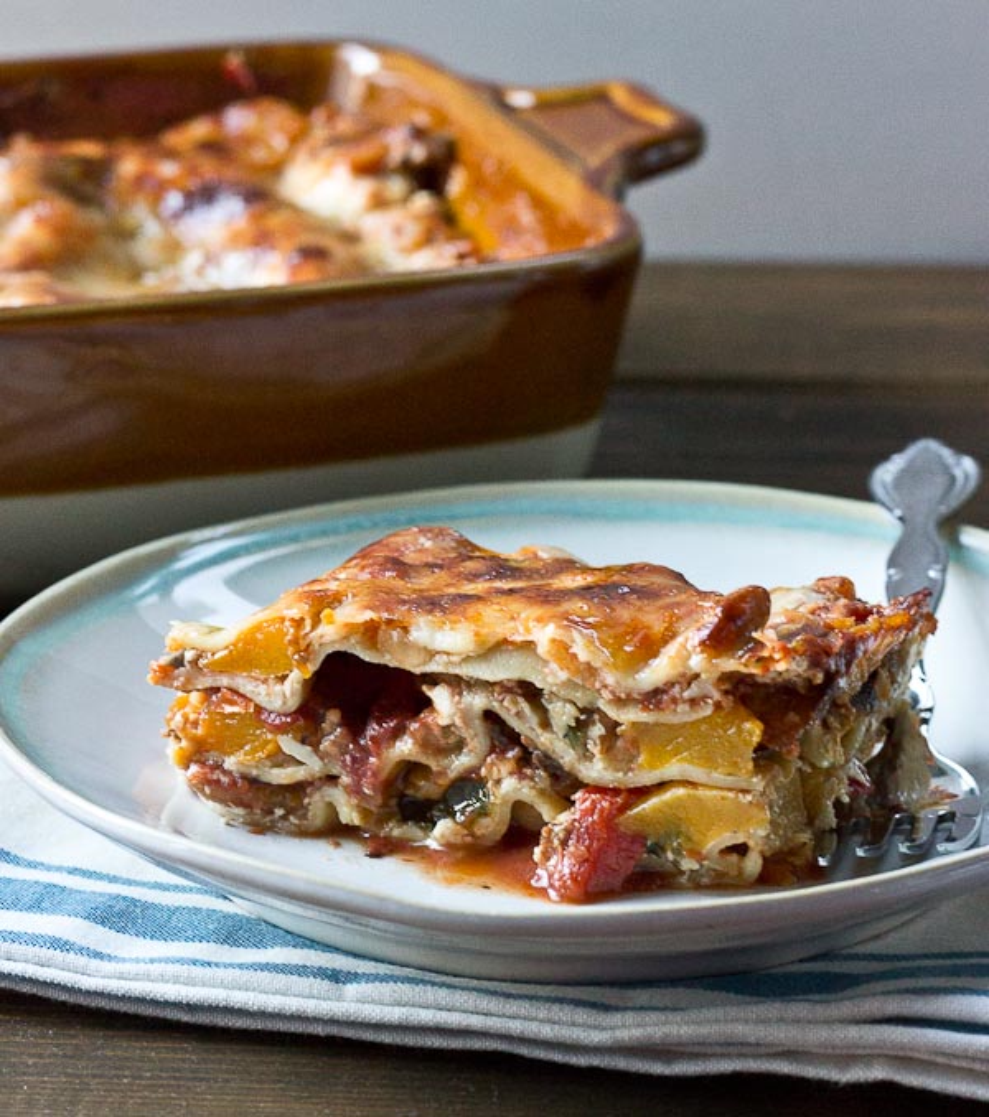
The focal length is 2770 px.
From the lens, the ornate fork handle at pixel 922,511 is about fifty centimetres away.
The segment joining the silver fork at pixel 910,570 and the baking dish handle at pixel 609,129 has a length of nineteen centimetres.
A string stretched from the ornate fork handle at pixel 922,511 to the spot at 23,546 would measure seventeen centimetres.
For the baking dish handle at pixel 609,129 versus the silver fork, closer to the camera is the silver fork.
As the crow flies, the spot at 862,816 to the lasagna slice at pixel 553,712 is five centimetres.
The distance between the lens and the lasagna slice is forty-one centimetres.
